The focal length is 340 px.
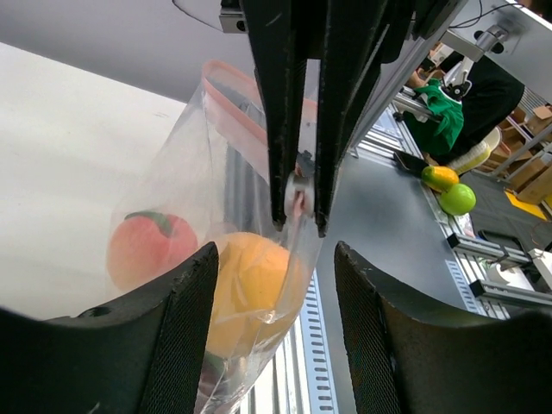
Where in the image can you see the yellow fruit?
(250,285)

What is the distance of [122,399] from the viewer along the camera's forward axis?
0.065 m

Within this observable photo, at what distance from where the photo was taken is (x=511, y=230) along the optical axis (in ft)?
8.996

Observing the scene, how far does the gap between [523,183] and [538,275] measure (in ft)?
10.189

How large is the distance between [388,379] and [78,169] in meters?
0.511

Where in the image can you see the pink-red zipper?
(231,105)

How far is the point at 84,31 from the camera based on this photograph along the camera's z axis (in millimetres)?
639

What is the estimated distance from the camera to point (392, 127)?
3.504 feet

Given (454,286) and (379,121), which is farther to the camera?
(379,121)

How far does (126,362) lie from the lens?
61 millimetres

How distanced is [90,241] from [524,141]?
383.5 cm

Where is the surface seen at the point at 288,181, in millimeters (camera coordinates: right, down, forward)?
(4, -7, 110)

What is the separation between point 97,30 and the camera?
64.0 centimetres

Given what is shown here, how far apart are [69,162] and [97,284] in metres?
0.197

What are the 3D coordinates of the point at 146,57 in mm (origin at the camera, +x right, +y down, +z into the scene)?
(-264, -297, 685)

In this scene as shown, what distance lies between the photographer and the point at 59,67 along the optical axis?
0.599 metres

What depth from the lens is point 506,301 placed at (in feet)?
2.273

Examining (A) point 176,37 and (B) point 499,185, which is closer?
(A) point 176,37

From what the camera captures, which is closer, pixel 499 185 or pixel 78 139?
pixel 78 139

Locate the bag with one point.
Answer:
[194, 164]
